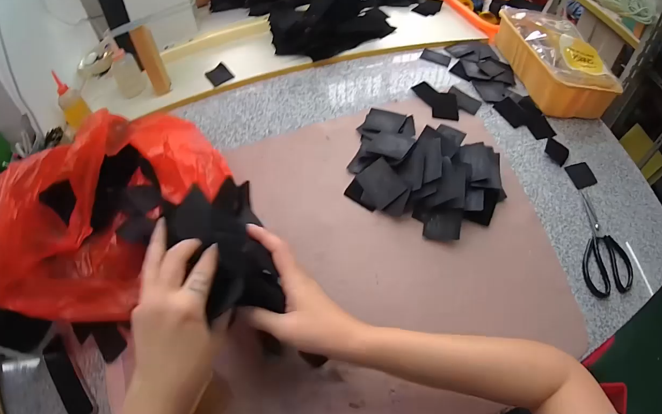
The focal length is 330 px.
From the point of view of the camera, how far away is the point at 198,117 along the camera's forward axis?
23.48 inches

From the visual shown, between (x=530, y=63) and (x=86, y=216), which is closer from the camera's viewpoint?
(x=86, y=216)

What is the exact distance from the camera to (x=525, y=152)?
0.515 meters

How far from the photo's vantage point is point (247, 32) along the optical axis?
0.684m

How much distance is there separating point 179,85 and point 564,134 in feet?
2.698

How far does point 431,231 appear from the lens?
17.04 inches

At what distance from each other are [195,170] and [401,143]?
0.976 feet

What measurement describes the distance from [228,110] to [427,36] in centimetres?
48.4

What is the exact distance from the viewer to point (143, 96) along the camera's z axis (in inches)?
25.82

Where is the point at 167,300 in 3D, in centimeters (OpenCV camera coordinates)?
(-12.8, 7.2, 22.7)

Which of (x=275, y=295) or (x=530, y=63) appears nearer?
(x=275, y=295)

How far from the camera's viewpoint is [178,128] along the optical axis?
17.71 inches

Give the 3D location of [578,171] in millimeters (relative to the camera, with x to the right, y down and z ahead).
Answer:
(463, -69, 490)

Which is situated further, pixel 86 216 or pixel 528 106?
pixel 528 106

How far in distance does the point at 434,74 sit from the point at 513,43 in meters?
0.213

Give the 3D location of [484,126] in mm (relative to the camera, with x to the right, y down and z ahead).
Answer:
(278, -150, 544)

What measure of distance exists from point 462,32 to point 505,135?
34.8 centimetres

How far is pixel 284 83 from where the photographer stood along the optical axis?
0.628m

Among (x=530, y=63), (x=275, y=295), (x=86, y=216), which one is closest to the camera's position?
(x=275, y=295)

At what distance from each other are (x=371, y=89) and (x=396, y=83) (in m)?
0.053

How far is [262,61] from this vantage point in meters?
0.648

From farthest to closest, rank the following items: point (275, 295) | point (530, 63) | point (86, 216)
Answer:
point (530, 63) → point (86, 216) → point (275, 295)

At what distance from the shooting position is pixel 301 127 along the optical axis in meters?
0.562
